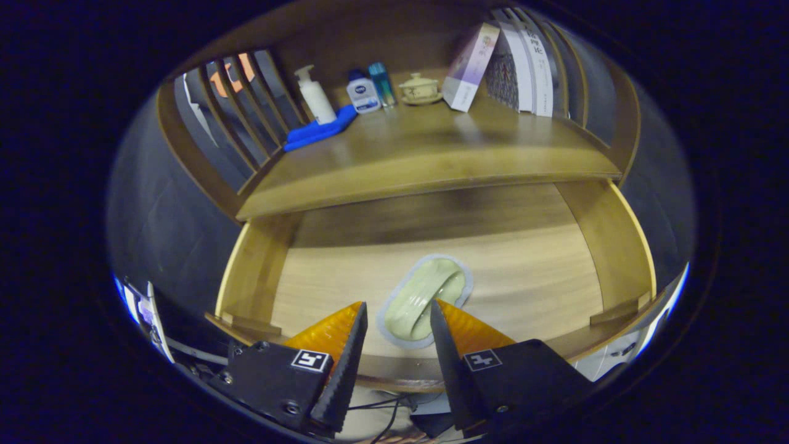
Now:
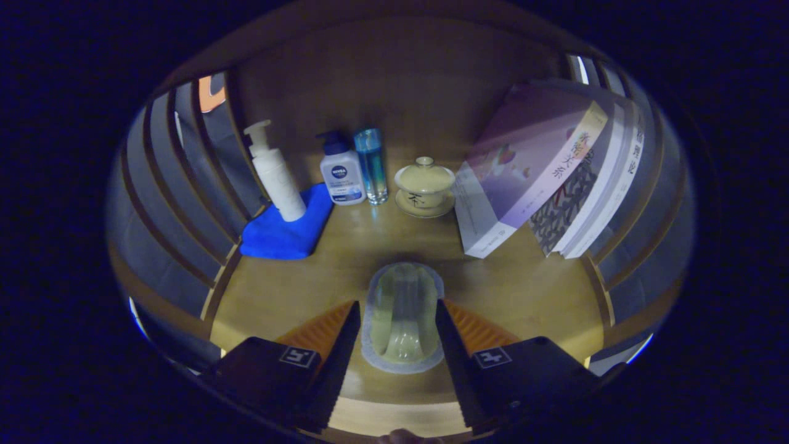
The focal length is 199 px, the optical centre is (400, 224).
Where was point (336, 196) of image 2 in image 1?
[359, 106]
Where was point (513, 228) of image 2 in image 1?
[474, 84]
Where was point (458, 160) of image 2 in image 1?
[442, 76]
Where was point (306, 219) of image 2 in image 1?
[339, 119]
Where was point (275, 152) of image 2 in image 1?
[315, 83]
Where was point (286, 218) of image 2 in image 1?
[321, 122]
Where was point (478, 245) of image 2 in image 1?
[456, 99]
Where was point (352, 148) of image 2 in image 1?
[368, 75]
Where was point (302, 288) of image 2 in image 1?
[337, 144]
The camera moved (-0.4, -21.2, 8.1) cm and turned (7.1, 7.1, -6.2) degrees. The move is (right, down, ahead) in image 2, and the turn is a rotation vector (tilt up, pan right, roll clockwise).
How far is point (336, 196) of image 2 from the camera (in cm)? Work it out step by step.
In image 1: (359, 106)
Lens distortion: too large to triangulate
Depth by eye ≈ 30.2 cm
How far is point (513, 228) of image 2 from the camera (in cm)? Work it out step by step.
In image 1: (474, 84)
Lens distortion: too large to triangulate
Depth by eye ≈ 18.0 cm
